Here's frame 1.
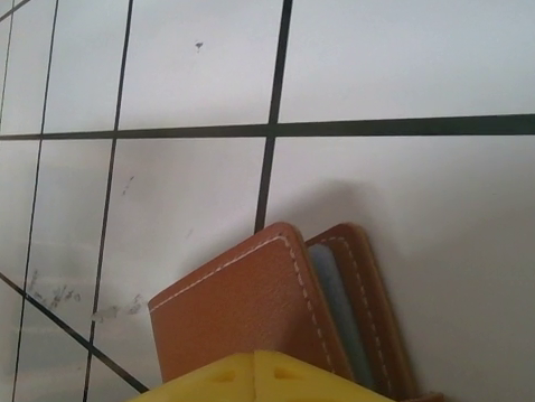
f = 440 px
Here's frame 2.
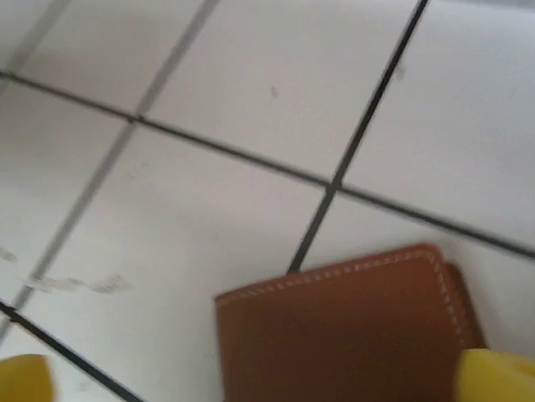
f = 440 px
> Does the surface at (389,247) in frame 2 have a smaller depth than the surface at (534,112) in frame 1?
No.
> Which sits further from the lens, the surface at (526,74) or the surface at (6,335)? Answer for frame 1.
surface at (6,335)
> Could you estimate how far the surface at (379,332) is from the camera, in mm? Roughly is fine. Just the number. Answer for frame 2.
137
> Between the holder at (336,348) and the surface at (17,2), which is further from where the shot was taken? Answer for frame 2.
surface at (17,2)
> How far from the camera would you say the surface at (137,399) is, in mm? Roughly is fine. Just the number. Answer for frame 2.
150
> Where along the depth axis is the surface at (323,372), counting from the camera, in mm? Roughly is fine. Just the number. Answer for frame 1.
79
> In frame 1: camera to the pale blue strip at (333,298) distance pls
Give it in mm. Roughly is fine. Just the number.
104
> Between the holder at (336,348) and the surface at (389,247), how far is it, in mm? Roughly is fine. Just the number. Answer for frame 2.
39
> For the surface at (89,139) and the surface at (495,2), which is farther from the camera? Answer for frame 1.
surface at (89,139)
